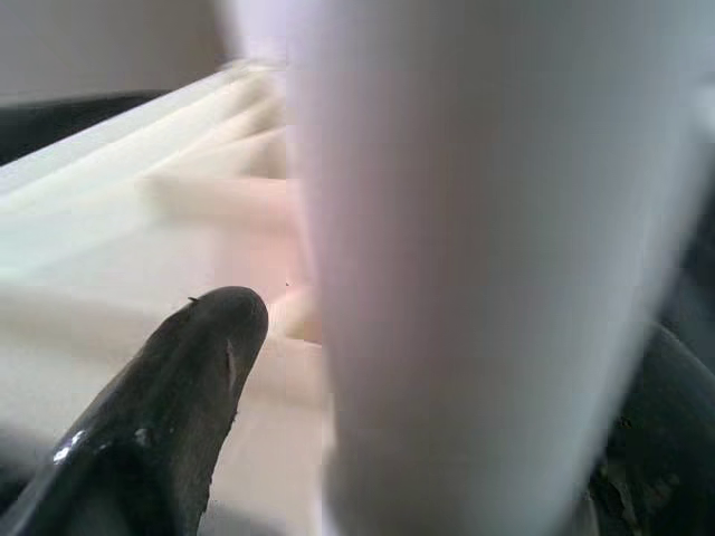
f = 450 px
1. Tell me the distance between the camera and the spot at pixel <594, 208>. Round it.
~6cm
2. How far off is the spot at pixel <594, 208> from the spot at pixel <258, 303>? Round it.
~6cm
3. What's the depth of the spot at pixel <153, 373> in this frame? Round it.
~6cm
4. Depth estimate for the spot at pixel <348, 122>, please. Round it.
~7cm
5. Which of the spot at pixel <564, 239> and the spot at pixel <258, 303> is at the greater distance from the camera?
the spot at pixel <258, 303>
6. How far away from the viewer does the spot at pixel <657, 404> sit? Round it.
~6cm
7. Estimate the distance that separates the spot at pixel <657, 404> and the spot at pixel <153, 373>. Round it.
~7cm
